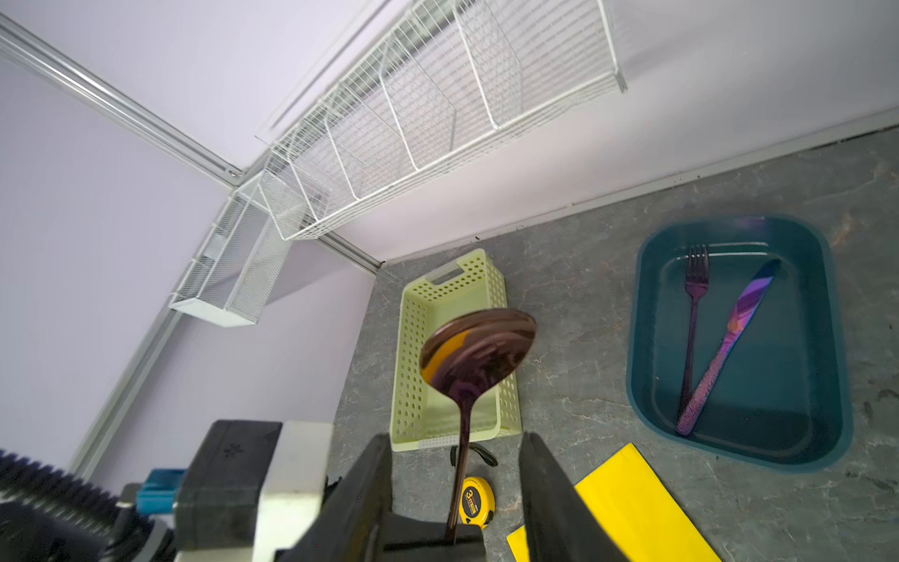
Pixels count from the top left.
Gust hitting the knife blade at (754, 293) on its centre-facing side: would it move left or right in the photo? right
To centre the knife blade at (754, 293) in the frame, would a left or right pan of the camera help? right
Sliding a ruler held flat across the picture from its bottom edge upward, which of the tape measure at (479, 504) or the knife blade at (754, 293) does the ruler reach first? the tape measure
